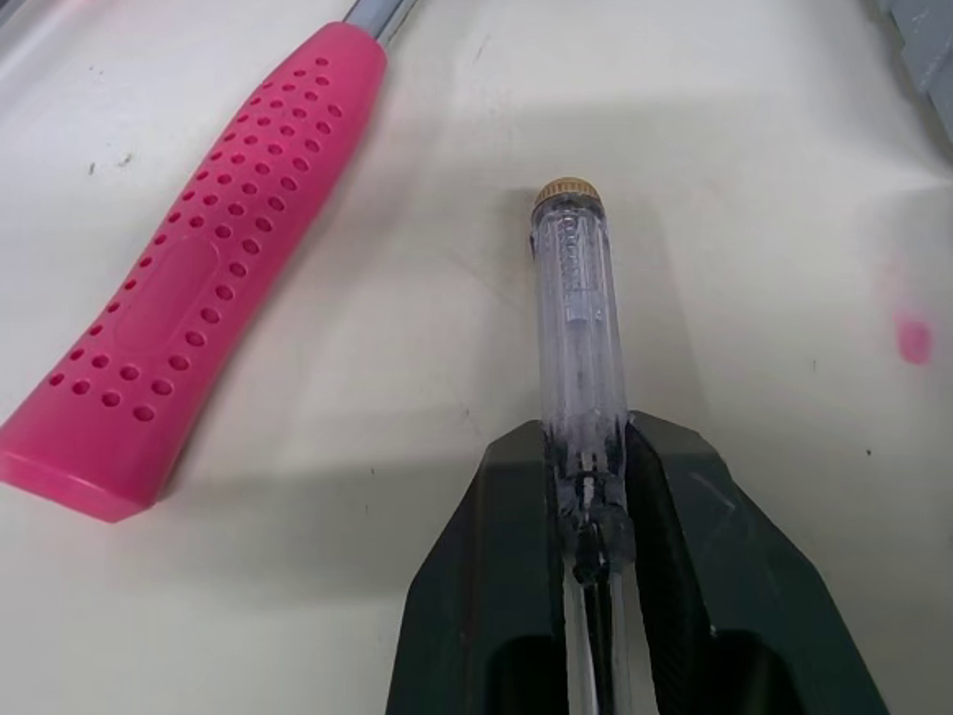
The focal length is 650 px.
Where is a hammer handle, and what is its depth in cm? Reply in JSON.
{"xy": [197, 276], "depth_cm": 10.6}
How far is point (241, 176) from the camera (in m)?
0.11
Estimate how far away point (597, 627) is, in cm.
8.2
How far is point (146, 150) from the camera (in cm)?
12.7
